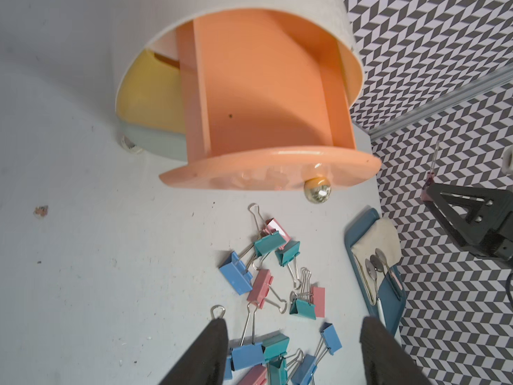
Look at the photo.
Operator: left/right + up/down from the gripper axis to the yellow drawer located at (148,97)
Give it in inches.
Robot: left: 4.2, then up: 2.5
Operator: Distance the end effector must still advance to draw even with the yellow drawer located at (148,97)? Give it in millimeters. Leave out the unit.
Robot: 136
